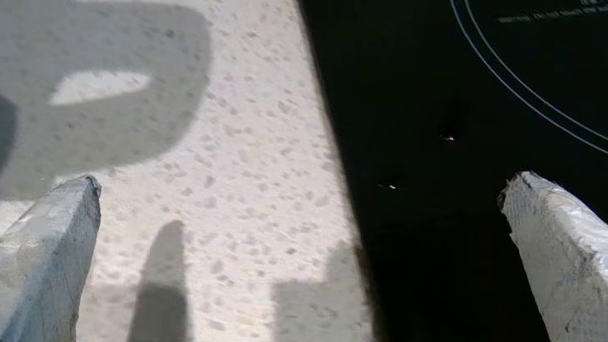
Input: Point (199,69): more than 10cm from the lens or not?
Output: yes
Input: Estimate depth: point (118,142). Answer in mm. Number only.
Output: 198
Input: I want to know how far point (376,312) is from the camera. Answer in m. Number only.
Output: 0.170
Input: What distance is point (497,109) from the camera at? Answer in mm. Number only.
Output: 213
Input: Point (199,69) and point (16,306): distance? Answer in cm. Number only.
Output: 15.2
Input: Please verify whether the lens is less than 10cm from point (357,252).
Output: no
